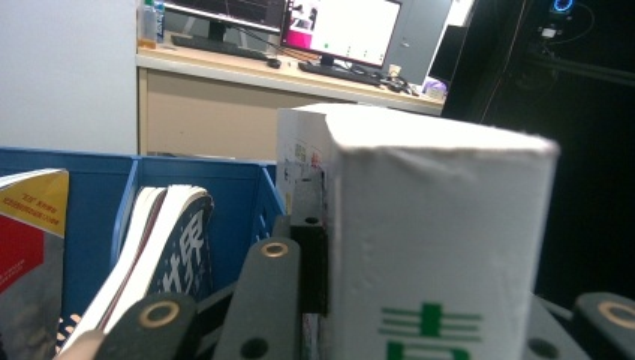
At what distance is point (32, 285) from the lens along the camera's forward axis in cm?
20.2

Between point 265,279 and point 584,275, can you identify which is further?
point 584,275

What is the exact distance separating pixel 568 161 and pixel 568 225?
260 mm

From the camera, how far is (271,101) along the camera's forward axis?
4.655 feet

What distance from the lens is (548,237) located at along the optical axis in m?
1.368

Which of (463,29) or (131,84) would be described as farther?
(463,29)

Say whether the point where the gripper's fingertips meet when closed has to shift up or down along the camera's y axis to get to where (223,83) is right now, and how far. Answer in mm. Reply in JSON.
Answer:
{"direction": "up", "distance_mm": 397}

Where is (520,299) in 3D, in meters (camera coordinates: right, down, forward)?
(0.033, 0.020, 0.053)

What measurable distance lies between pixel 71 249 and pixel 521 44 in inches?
63.03

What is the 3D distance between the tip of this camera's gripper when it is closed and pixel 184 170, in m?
0.151

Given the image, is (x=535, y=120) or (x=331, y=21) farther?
(x=331, y=21)

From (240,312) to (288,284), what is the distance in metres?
0.012

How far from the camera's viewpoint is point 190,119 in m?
1.347

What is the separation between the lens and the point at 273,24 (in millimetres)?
1633

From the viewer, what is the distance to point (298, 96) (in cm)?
144.8

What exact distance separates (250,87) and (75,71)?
2.011 feet

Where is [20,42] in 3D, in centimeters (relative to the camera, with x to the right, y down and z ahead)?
(-95.9, -44.0, 104.0)

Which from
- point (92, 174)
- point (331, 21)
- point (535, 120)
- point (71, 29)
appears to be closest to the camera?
point (92, 174)

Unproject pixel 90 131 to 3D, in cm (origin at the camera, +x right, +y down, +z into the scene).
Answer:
(-86.9, -18.4, 123.1)

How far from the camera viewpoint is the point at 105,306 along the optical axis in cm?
12.5

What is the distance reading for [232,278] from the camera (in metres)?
0.278

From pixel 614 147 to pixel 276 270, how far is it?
1520mm

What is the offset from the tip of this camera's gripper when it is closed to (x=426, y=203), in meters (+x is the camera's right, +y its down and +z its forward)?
(0.006, -0.003, -0.062)

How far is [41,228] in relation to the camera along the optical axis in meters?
0.194

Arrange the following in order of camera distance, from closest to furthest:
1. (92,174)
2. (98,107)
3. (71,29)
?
(92,174) < (71,29) < (98,107)

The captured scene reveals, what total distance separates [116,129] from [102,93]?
14.3 cm

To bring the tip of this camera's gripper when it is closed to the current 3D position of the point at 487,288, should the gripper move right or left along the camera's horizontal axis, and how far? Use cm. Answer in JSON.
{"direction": "right", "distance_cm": 1.7}
